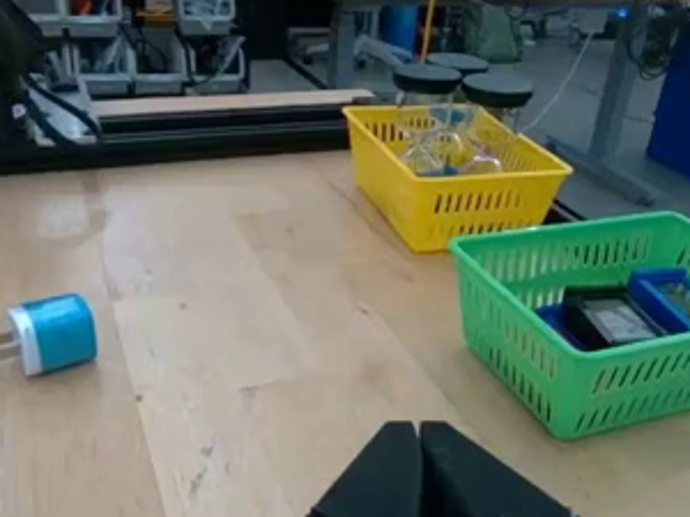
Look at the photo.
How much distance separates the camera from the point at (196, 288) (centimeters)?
43.7 centimeters
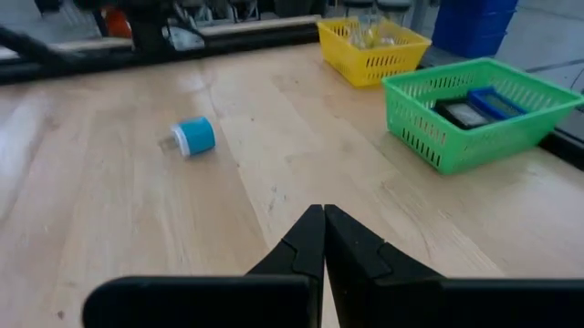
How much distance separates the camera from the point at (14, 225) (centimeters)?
23.2 centimeters
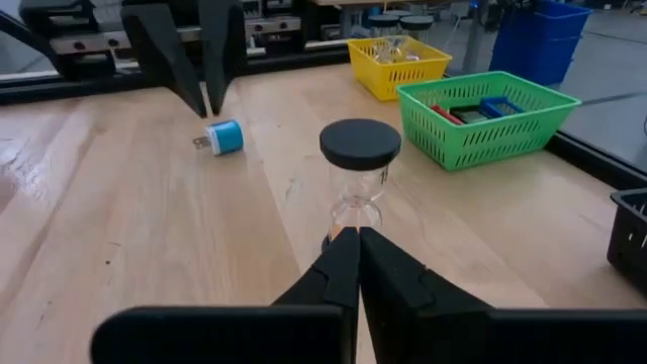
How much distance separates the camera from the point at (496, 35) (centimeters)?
284.8 centimeters
